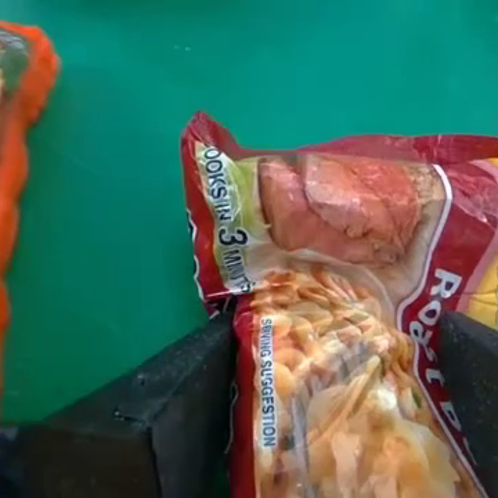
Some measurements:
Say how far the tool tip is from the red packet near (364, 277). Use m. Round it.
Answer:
Approx. 0.02 meters
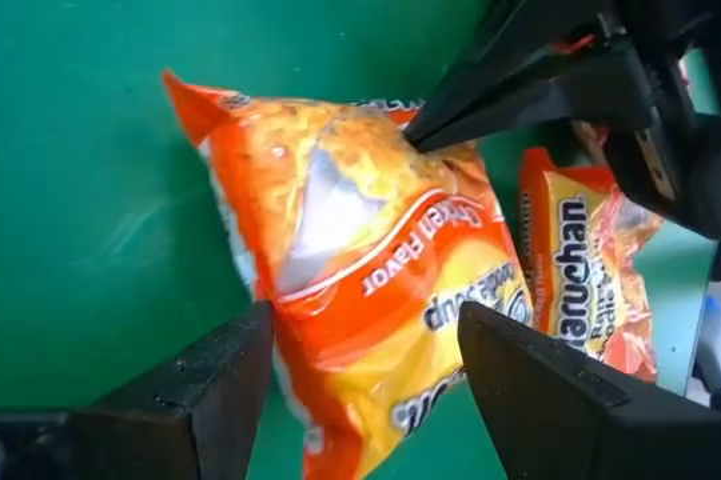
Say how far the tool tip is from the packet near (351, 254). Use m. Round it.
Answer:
Approx. 0.02 meters
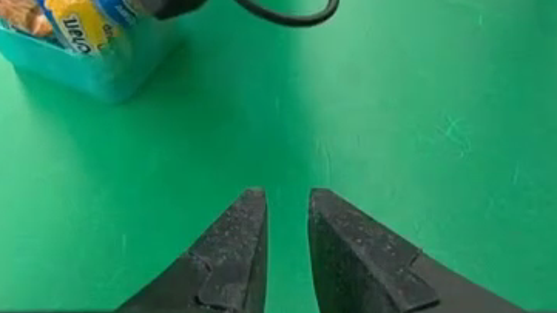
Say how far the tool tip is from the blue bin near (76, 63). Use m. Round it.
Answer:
Approx. 0.34 meters
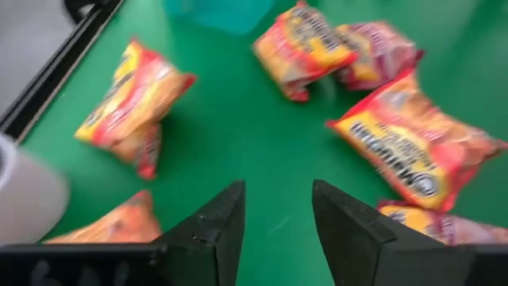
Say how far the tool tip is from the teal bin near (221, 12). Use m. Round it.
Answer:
Approx. 0.37 meters
